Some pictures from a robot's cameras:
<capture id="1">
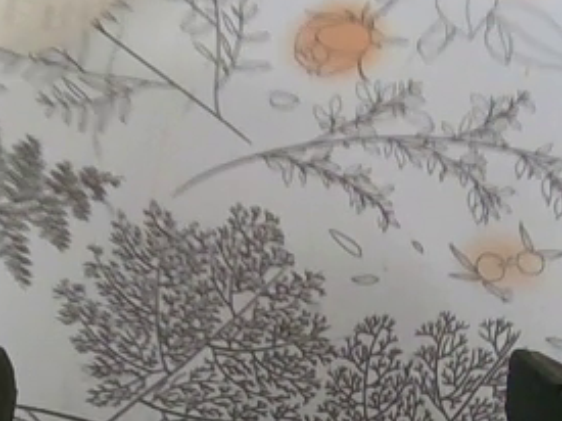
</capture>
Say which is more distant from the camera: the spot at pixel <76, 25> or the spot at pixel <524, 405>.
the spot at pixel <76, 25>
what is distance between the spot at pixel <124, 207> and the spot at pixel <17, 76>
about 4.5 cm
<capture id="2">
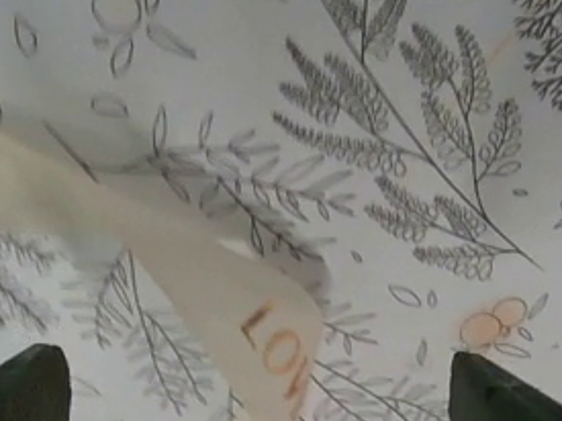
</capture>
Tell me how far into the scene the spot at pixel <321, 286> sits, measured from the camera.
about 17.1 cm
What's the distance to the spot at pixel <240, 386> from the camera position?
about 18.1 cm
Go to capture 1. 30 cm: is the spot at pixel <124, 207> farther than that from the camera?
no
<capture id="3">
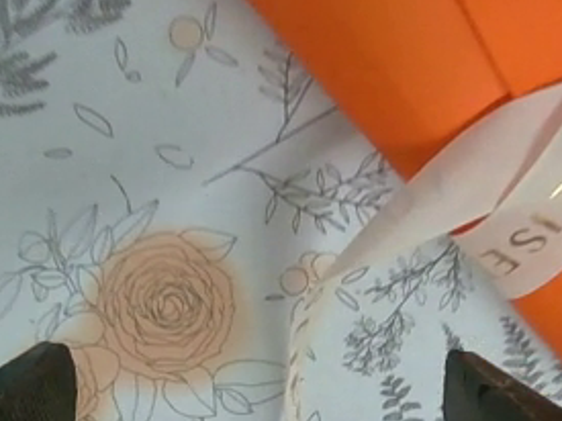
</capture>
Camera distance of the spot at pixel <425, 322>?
about 24.0 cm
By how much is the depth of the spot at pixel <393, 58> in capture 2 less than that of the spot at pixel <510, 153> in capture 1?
4.9 cm
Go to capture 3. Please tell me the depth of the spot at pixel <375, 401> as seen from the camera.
about 24.0 cm
